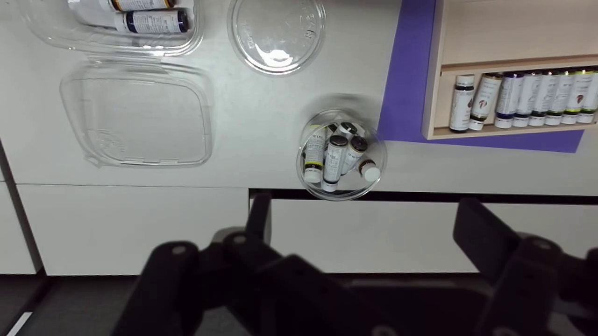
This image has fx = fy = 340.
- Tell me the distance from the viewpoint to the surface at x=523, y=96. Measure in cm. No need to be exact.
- Roughly 47 cm.
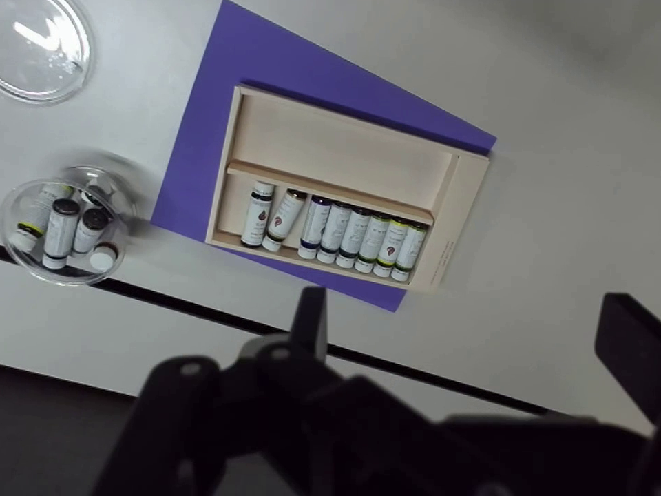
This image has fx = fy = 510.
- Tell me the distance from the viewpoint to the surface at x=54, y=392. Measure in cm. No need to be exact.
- Roughly 70 cm.
